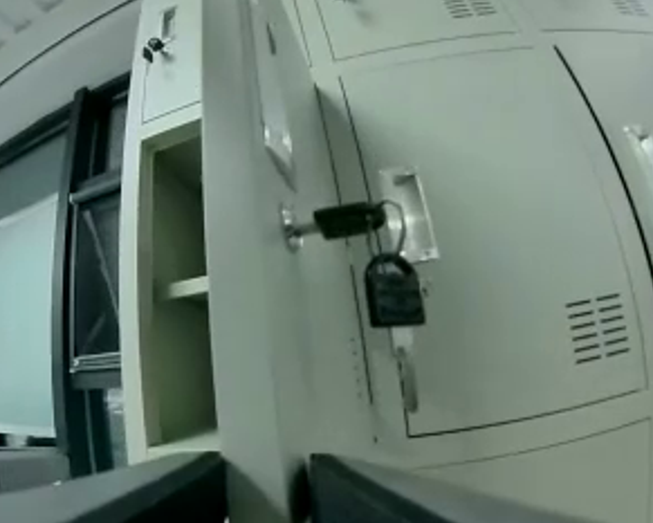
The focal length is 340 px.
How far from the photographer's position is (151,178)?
1.469ft

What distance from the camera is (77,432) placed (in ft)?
3.514

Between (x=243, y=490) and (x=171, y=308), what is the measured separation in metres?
0.426

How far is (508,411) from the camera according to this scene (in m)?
0.297

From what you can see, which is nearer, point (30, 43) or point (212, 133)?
point (212, 133)

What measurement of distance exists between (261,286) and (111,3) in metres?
1.977

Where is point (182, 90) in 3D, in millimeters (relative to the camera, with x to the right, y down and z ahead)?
(-207, -260, 451)

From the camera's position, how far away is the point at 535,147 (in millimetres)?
357

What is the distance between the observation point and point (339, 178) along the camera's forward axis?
37.6 cm

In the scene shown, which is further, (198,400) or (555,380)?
(198,400)

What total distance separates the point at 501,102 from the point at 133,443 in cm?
60.2

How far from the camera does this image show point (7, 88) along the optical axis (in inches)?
51.58

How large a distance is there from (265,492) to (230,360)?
4.5 centimetres

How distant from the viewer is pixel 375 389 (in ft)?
1.043

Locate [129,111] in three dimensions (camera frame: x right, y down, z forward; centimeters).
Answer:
(-30.6, -24.6, 46.0)

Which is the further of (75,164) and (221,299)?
(75,164)

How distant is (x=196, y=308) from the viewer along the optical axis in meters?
0.554
